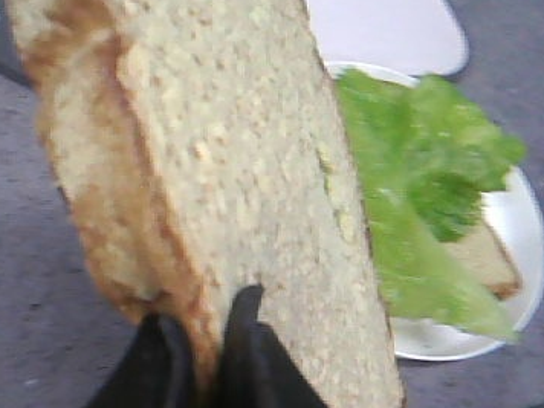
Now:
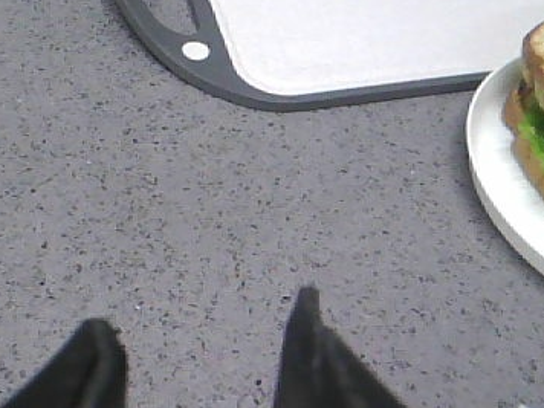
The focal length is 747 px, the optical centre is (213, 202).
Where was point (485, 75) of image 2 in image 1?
hidden
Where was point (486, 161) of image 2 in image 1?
hidden
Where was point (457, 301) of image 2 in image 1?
hidden
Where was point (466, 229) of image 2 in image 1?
hidden
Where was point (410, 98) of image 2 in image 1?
hidden
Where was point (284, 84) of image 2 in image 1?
hidden
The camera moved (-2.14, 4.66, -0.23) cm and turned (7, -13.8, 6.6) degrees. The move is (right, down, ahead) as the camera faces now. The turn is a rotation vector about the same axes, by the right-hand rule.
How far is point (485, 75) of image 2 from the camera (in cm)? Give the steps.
In image 1: hidden, so can't triangulate
Estimated depth: about 41.5 cm
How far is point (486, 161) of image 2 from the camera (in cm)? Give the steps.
In image 1: hidden, so can't triangulate
Estimated depth: about 37.4 cm
